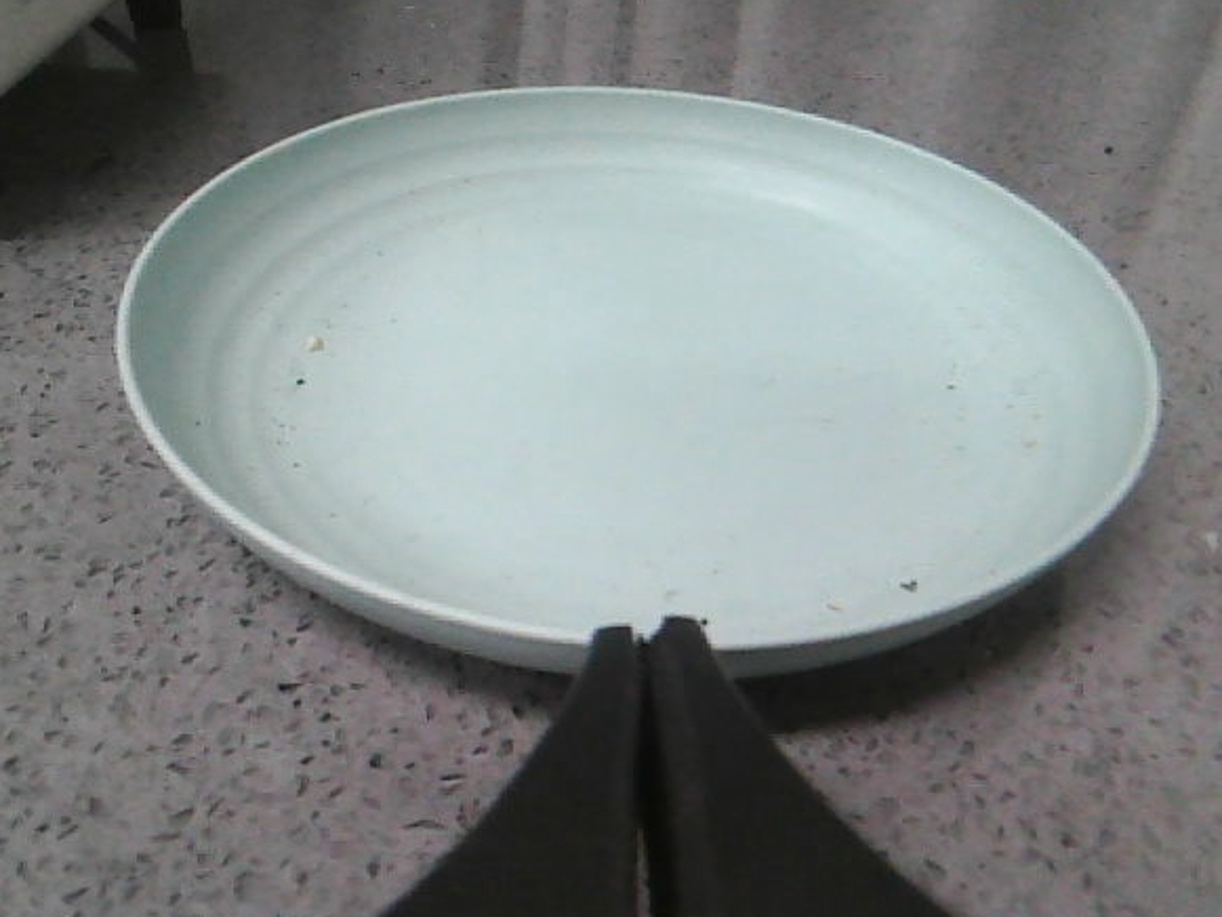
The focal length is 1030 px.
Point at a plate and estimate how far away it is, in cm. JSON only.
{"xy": [531, 369], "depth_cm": 22.9}
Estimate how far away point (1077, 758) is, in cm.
16.3
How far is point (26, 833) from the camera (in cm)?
14.2
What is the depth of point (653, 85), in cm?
37.9
